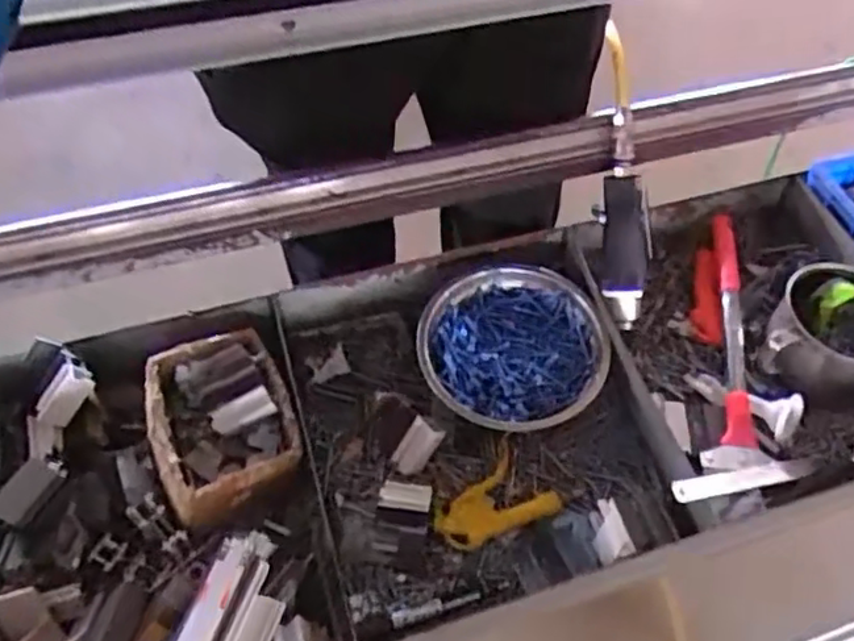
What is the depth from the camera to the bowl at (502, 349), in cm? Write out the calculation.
Edges: (416, 349), (610, 349)
Real size across the view ≈ 22.1 cm
Size in the image = 610 - 416 = 194 px
Focal length ≈ 770 px
Distance = focal length * real size / size in the image = 770 * 22.1 / 194 = 87.7 cm
